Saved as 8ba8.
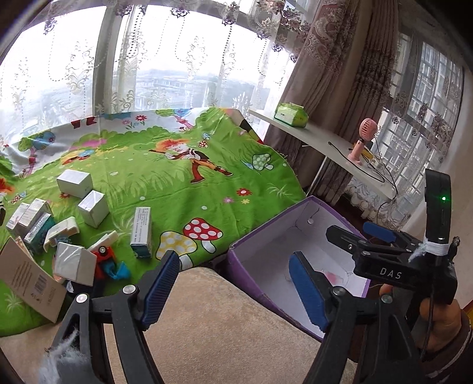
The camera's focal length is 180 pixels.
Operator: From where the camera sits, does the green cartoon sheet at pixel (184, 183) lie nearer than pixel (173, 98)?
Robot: Yes.
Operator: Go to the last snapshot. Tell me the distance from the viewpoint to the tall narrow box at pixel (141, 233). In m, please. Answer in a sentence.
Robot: The tall narrow box at pixel (141, 233) is at a depth of 0.223 m.
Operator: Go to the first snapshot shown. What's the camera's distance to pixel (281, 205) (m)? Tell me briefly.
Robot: Pixel (281, 205) is at a depth of 0.391 m.
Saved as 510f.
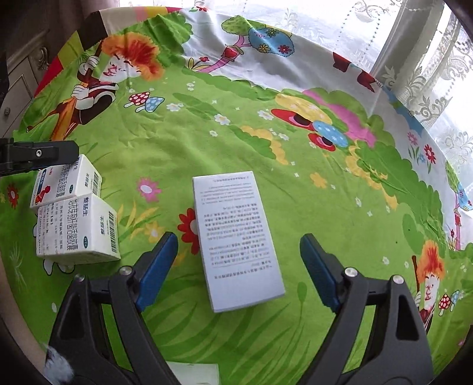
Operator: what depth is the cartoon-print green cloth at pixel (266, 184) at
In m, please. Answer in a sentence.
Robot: The distance between the lens and the cartoon-print green cloth at pixel (266, 184) is 0.162 m.
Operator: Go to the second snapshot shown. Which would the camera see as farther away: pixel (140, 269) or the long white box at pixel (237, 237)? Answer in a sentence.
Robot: Comparing how far pixel (140, 269) and the long white box at pixel (237, 237) are from the camera, the farther is the long white box at pixel (237, 237).
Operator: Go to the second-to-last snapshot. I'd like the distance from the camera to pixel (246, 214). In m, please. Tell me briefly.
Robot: The camera sees pixel (246, 214) at a depth of 0.349 m.
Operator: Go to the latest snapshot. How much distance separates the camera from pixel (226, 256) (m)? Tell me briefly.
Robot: From the lens, pixel (226, 256) is about 0.093 m away.
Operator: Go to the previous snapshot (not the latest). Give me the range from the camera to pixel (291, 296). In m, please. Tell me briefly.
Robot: The z-distance from the camera to pixel (291, 296) is 0.336 m.
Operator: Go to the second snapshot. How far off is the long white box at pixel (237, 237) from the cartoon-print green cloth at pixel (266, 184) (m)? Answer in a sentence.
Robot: The straight-line distance between the cartoon-print green cloth at pixel (266, 184) and the long white box at pixel (237, 237) is 0.075 m.
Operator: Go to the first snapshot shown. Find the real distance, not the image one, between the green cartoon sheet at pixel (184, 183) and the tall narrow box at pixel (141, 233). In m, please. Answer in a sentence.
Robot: distance from the green cartoon sheet at pixel (184, 183) to the tall narrow box at pixel (141, 233) is roughly 0.172 m
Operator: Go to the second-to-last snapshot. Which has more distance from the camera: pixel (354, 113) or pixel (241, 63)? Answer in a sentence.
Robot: Comparing pixel (354, 113) and pixel (241, 63), the more distant object is pixel (354, 113).
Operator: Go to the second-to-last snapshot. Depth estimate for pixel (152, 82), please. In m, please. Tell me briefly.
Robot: The distance from the camera to pixel (152, 82) is 0.542 m.
